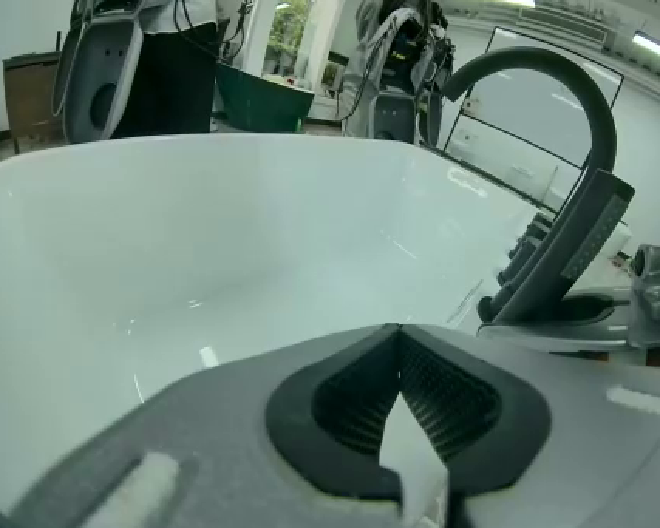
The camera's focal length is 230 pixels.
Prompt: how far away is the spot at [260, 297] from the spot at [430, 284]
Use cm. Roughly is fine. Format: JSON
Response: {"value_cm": 64}

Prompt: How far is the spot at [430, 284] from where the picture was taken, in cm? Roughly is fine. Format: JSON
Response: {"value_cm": 92}

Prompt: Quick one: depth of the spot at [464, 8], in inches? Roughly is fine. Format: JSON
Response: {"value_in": 77}

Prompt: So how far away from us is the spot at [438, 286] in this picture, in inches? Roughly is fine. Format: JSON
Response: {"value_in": 36}

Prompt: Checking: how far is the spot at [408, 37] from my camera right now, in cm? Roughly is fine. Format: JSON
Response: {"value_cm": 72}

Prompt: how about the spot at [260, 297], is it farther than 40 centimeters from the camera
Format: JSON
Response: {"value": true}

